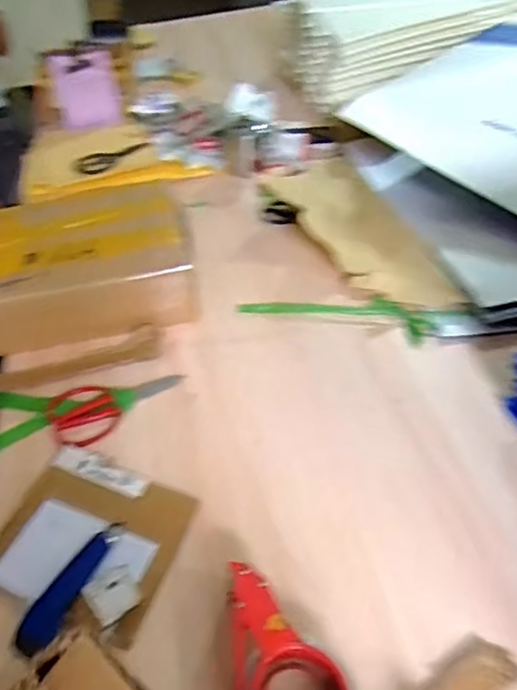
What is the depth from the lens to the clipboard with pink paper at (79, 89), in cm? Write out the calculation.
Opposite edges: (76, 54), (95, 127)
True size across the line of sight ≈ 17.9 cm
Size in pixels = sqrt((95 - 76)^2 + (127 - 54)^2) = 75 px
Focal length ≈ 590 px
Distance = focal length * true size / size in pixels = 590 * 17.9 / 75 = 140.8 cm
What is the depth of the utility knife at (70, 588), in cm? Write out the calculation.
Opposite edges: (113, 524), (27, 657)
True size across the line of sight ≈ 16.2 cm
Size in pixels = sqrt((113 - 27)^2 + (657 - 524)^2) = 158 px
Distance = focal length * true size / size in pixels = 590 * 16.2 / 158 = 60.5 cm
